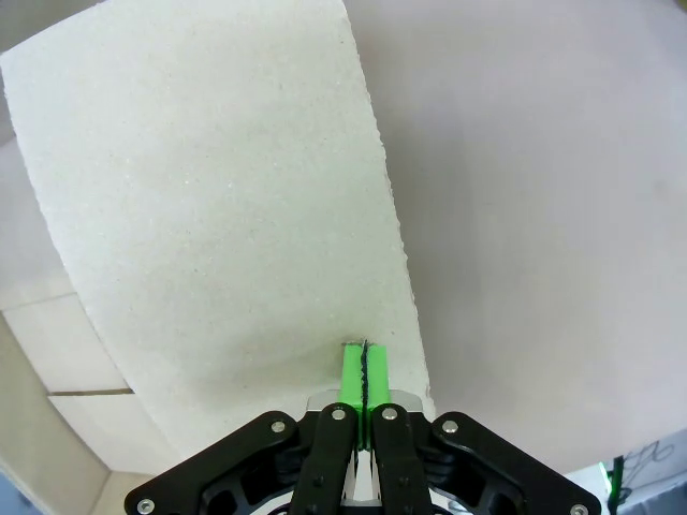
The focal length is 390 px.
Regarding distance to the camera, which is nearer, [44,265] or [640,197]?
[640,197]

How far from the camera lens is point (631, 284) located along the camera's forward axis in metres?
0.21

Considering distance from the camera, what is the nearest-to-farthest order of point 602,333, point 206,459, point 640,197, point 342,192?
point 206,459 < point 342,192 < point 640,197 < point 602,333

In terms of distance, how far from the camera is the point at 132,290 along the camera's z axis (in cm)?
11.7

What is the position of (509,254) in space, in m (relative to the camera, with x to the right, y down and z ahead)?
(0.095, -0.006, 0.212)

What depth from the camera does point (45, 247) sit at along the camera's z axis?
226mm

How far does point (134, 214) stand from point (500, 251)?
18.6 centimetres

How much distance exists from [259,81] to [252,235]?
0.05 m

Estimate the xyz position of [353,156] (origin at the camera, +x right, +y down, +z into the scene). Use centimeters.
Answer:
(0.2, -3.2, 11.0)

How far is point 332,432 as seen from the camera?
0.309 ft

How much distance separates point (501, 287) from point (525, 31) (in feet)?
0.48

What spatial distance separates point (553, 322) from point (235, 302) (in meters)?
0.20

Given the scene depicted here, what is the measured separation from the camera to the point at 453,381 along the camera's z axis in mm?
252

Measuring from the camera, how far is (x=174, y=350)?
0.424ft

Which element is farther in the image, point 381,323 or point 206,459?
point 381,323

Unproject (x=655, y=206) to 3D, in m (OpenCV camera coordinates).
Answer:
(0.198, -0.038, 0.191)

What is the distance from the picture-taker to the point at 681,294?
21.5cm

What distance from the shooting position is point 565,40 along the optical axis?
0.16m

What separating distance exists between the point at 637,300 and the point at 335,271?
0.23 metres

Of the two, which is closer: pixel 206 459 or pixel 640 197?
pixel 206 459

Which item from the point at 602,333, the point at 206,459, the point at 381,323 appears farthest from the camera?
the point at 602,333

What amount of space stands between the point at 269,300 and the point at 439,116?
0.413 feet

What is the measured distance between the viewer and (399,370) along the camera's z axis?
14.6 cm
